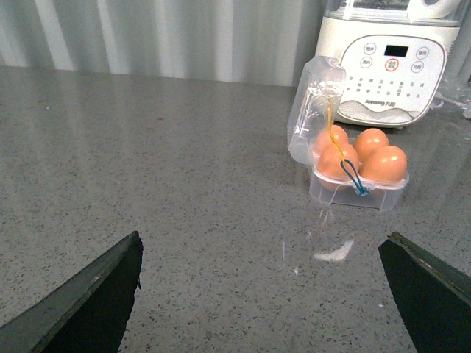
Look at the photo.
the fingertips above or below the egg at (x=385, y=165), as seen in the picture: below
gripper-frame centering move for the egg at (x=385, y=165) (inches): 5.8 to the right and 2.7 down
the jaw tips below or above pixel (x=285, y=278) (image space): above
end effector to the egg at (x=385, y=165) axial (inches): 7.5
